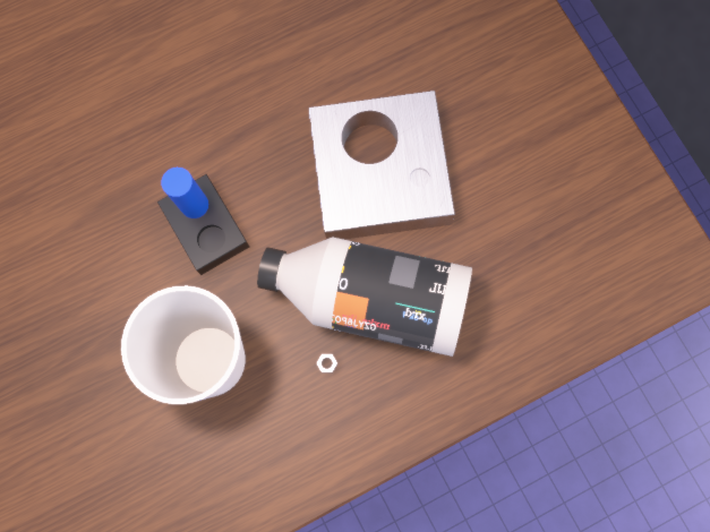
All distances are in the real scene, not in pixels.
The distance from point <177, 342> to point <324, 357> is 10.7 cm.
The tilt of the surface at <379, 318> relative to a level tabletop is 42°.
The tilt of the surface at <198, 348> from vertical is 90°.
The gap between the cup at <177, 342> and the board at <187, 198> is 3.6 cm.
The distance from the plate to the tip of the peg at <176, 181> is 5.5 cm.
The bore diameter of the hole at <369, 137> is 4.2 cm.
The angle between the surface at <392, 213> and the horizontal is 0°.
